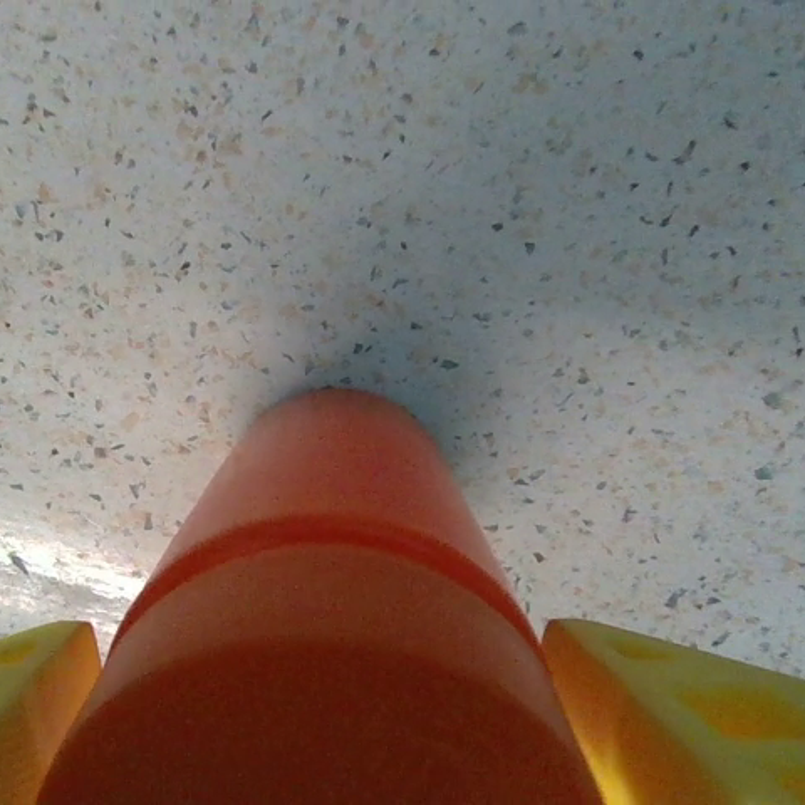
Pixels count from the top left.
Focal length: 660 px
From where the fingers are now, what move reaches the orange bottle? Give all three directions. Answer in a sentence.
Along the gripper's own axes, the orange bottle is offset from the fingertips by 0.0 centimeters to the right, 3.0 centimeters up and 2.7 centimeters back.
